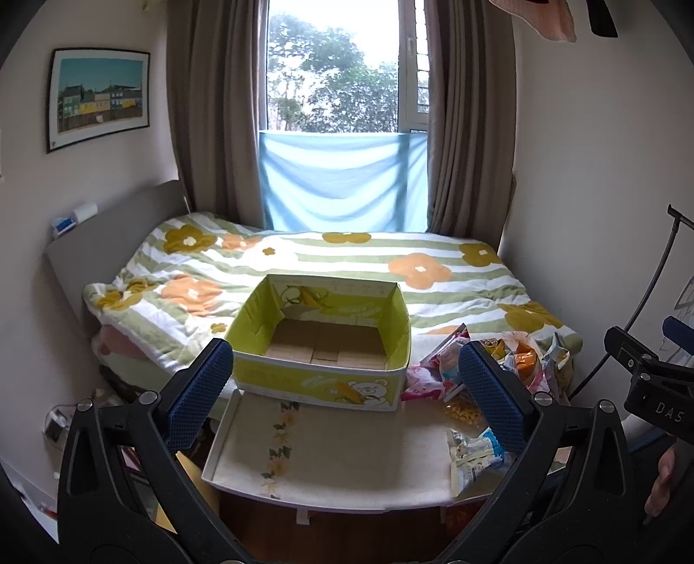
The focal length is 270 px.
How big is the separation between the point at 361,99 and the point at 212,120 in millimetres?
951

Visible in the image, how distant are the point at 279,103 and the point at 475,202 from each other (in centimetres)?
141.5

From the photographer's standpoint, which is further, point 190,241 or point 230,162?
point 230,162

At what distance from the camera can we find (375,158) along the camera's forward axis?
1.612 meters

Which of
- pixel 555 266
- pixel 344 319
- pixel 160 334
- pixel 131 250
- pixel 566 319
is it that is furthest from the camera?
pixel 131 250

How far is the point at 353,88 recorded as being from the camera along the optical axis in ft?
4.495

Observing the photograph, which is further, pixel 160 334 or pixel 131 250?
pixel 131 250

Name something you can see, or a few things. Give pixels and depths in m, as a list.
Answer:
- flowered striped quilt (347, 269): 1.248 m
- yellow-green cardboard box (321, 342): 0.608 m
- small floral table (347, 438): 0.394 m

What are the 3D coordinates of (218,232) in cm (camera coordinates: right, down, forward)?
(-78.6, -22.1, 148.8)

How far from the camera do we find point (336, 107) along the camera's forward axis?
4.750ft

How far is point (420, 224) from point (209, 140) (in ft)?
5.058

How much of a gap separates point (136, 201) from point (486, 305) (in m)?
1.900

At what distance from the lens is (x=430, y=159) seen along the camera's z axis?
1402 millimetres

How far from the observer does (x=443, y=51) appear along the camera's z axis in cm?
95.5

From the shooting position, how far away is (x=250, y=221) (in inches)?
70.43

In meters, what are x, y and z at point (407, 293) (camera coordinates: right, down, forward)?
(0.254, 0.104, 1.089)

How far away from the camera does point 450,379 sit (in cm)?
42.1

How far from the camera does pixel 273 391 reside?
434 millimetres
